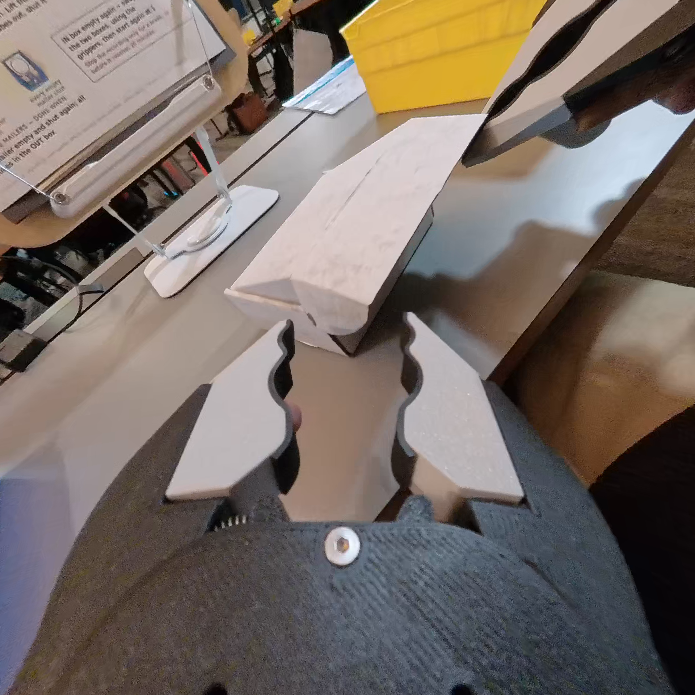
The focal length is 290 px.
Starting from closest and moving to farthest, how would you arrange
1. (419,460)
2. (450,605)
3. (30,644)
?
1. (450,605)
2. (419,460)
3. (30,644)

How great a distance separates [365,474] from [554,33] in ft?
0.842

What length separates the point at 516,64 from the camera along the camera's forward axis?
16.9 cm

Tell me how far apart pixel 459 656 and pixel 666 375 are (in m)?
0.255

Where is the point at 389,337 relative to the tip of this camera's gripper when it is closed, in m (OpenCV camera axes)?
(0.031, 0.007, 0.059)

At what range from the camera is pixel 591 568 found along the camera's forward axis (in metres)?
0.051

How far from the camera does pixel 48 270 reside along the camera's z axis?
172.8cm

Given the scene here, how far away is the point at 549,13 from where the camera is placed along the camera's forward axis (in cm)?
15.6

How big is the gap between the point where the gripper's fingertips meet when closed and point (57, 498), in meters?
0.320

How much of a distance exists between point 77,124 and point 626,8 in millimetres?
411

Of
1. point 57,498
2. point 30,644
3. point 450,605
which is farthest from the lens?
point 57,498

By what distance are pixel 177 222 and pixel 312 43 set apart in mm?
2485

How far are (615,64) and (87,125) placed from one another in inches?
16.03

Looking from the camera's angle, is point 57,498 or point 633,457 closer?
point 633,457

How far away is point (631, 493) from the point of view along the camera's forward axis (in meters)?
0.141

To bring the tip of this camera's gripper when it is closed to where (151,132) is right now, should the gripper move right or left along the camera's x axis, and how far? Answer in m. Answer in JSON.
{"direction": "left", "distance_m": 0.197}

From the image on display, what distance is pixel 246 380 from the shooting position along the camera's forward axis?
0.093 metres

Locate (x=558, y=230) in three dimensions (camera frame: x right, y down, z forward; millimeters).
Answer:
(147, -82, 203)

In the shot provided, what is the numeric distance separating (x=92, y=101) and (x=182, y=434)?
38.5cm

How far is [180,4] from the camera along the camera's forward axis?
0.296 metres

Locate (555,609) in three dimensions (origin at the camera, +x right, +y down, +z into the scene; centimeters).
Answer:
(3.1, 3.9, 4.3)

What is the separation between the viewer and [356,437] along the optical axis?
180mm

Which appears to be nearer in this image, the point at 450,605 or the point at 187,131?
the point at 450,605

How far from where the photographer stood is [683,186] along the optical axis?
38.29 inches

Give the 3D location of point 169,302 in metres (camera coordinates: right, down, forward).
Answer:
(-0.236, -0.060, 0.388)

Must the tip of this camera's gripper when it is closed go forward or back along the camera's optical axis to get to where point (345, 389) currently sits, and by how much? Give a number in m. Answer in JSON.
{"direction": "forward", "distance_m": 0.050}
